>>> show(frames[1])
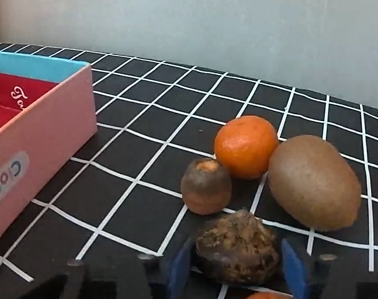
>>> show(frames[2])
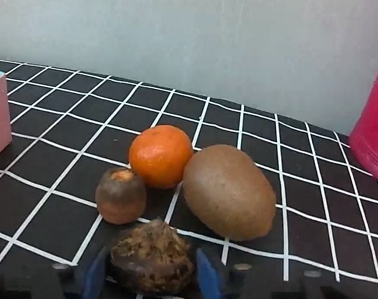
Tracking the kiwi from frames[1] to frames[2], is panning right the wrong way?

yes

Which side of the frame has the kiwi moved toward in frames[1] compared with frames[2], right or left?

right

